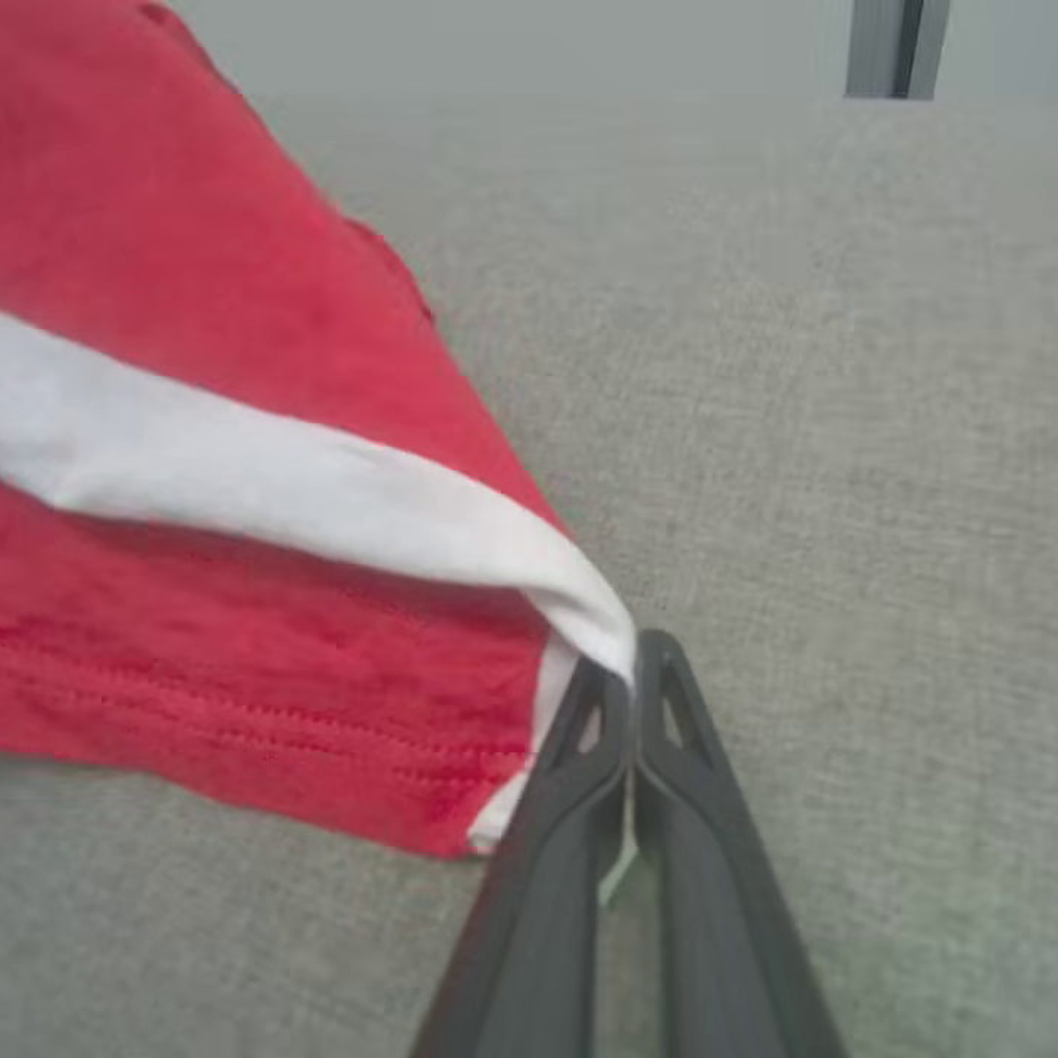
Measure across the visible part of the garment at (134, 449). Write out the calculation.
True size ≈ 12.5 cm
Edges: (62, 758), (221, 78)
Size in pixels = √((221 − 62)² + (758 − 78)²) = 698 px
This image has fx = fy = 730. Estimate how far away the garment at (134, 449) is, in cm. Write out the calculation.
Distance from the camera = focal length × true size ÷ size in pixels = 730 × 12.5 ÷ 698 = 13.1 cm
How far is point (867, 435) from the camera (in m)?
0.148
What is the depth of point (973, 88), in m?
0.518
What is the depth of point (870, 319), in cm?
17.1
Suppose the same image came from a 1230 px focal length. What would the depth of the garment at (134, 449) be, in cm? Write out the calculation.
Distance from the camera = focal length × true size ÷ size in pixels = 1230 × 12.5 ÷ 698 = 22.0 cm
